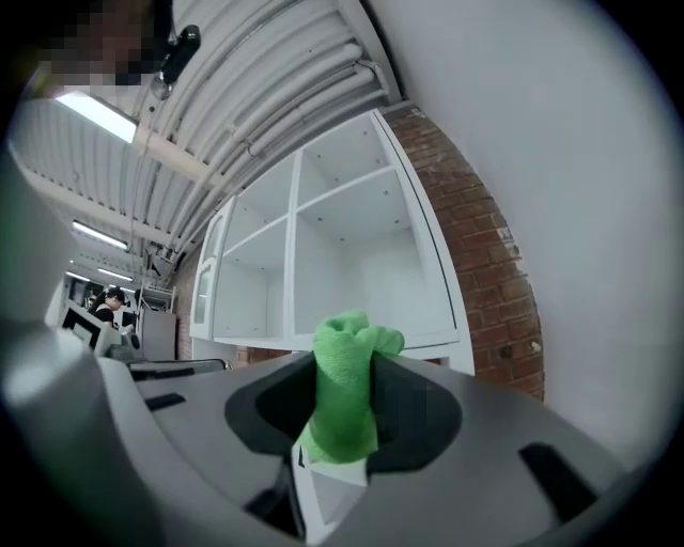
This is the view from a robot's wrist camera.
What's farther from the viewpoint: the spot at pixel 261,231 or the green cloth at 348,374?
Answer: the spot at pixel 261,231
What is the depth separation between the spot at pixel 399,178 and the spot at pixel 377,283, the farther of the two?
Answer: ~207 mm
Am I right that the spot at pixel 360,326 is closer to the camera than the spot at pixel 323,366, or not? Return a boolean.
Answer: false
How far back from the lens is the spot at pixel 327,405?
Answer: ~87 mm
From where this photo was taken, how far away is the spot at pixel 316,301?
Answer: ~381 mm
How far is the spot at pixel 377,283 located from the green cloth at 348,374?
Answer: ~427 mm
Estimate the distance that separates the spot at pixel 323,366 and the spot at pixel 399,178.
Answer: ~345 mm
